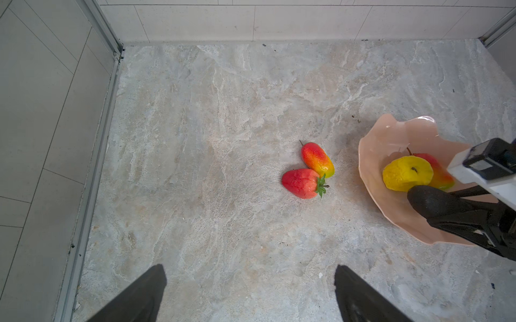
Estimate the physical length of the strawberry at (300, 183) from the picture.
around 8.3 cm
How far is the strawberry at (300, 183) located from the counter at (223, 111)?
around 23.2 cm
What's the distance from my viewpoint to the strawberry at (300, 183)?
around 34.9 cm
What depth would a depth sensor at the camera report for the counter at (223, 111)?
around 42.4 cm
